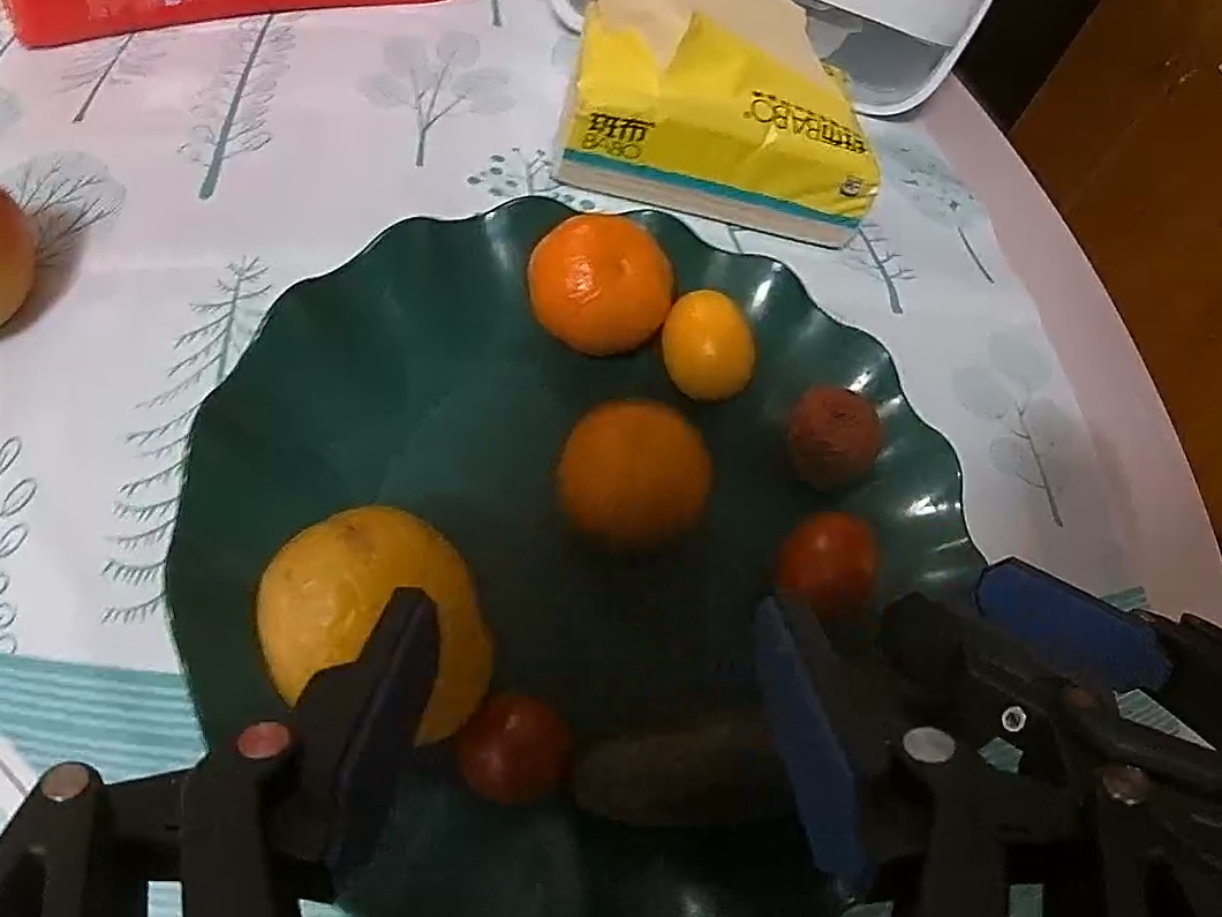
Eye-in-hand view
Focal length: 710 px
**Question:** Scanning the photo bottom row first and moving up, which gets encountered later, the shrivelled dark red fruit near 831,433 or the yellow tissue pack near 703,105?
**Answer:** the yellow tissue pack

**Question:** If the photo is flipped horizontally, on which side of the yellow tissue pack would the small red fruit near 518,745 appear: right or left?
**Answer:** right

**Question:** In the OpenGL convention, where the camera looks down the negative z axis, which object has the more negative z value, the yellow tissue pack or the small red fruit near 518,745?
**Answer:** the yellow tissue pack

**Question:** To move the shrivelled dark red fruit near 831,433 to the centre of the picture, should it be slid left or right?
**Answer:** left

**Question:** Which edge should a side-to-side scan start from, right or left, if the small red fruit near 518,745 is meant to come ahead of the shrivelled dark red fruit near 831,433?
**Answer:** left

